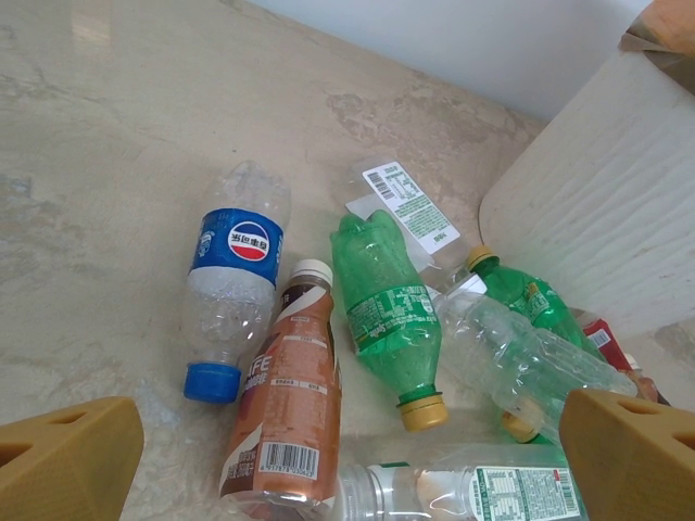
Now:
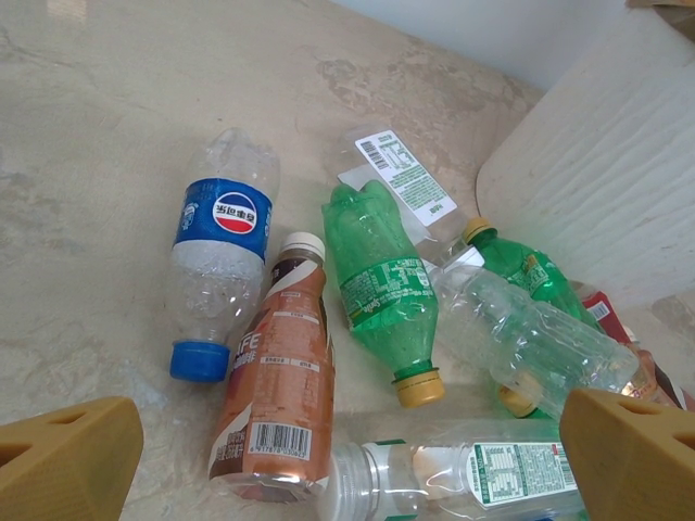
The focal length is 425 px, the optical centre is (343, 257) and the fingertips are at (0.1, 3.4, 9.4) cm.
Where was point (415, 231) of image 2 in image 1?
[419, 259]
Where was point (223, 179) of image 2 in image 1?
[238, 209]
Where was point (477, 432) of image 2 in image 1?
[479, 456]
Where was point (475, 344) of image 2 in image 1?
[477, 369]
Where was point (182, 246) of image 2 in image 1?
[199, 272]
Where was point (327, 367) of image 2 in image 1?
[334, 390]
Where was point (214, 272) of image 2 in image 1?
[228, 297]
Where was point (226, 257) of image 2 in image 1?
[240, 283]
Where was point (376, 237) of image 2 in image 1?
[382, 264]
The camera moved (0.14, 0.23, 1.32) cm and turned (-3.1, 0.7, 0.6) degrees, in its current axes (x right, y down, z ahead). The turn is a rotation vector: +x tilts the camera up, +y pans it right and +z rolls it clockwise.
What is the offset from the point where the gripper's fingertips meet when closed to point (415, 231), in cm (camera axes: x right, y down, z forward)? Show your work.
In image 1: (419, 259)
Lens distortion: small
Corrected for the turn = (419, 259) rotated by (3.1, -0.7, -0.6) degrees = (414, 235)
Parallax in y = 235 − 231 = 4 px, too small to triangulate
Estimated depth ≈ 34.0 cm
Right of the camera = (x − centre x) × depth / focal length = (415 − 343) × 34.0 / 425 = 5.8 cm
Down from the camera = (y − centre y) × depth / focal length = (231 − 257) × 34.0 / 425 = -2.1 cm
From the fingertips = (right, down, depth) − fingertips = (5.8, -2.1, 34.0) − (0.1, 3.4, 9.4) = (5.7, -5.5, 24.6) cm
Between the fingers? no
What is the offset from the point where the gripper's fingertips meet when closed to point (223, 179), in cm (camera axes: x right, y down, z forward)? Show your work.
In image 1: (238, 209)
Lens distortion: small
Corrected for the turn = (238, 209) rotated by (3.1, -0.7, -0.6) degrees = (231, 187)
Parallax in x = 231 − 223 = 8 px, too small to triangulate
Estimated depth ≈ 25.3 cm
Right of the camera = (x − centre x) × depth / focal length = (223 − 343) × 25.3 / 425 = -7.1 cm
Down from the camera = (y − centre y) × depth / focal length = (179 − 257) × 25.3 / 425 = -4.6 cm
From the fingertips = (right, down, depth) − fingertips = (-7.1, -4.6, 25.3) − (0.1, 3.4, 9.4) = (-7.2, -8.0, 15.9) cm
Between the fingers? no
